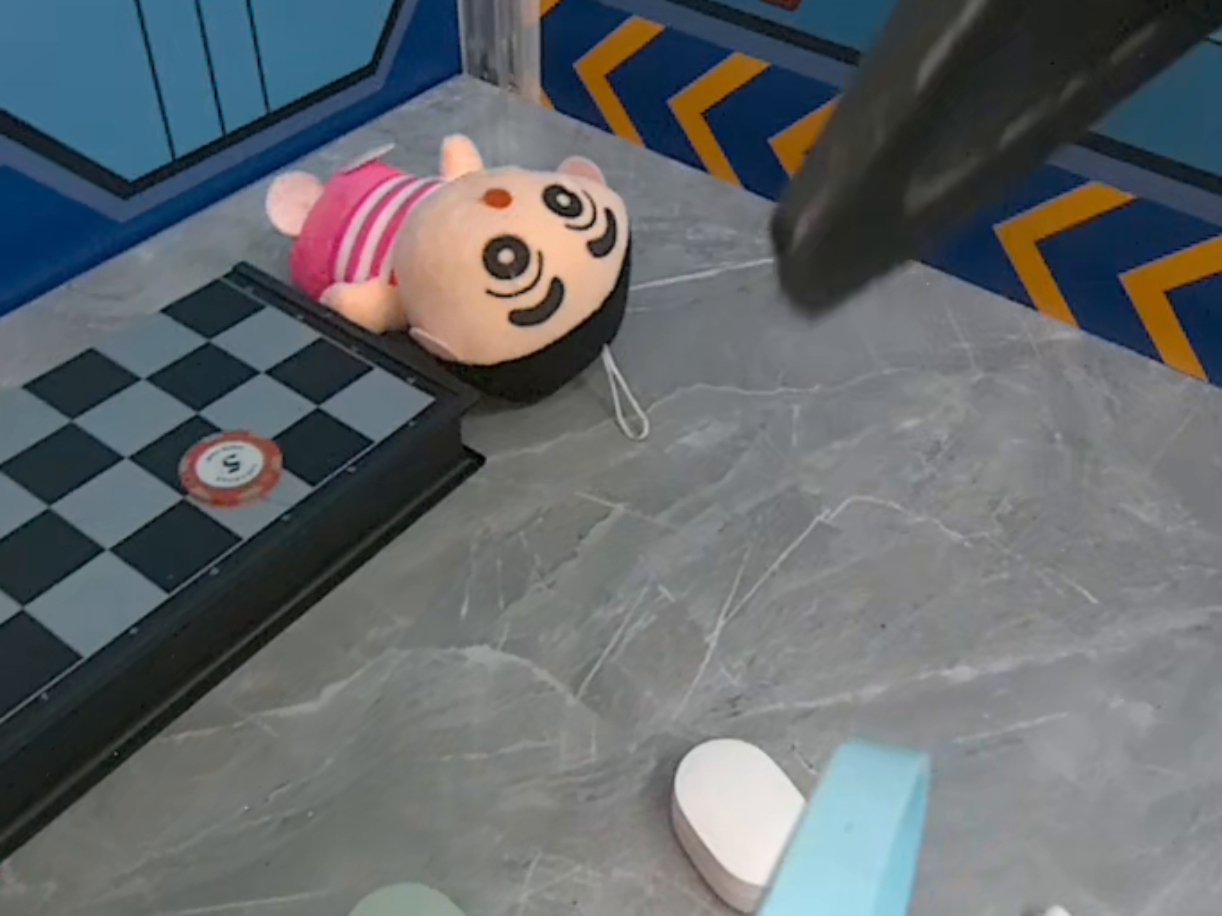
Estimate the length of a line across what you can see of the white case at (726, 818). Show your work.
Physical size ≈ 4.8 cm
Edge pixels: (700, 878), (758, 747)
Size in the image = sqrt((758 - 700)^2 + (878 - 747)^2) = 143 px
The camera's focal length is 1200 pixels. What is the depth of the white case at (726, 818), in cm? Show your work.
Distance = focal length * physical size / size in the image = 1200 * 4.8 / 143 = 40.3 cm
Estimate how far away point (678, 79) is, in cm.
83.4
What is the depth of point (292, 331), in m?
0.57
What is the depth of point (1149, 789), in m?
0.47
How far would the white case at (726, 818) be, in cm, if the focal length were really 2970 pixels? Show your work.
Distance = focal length * physical size / size in the image = 2970 * 4.8 / 143 = 99.7 cm
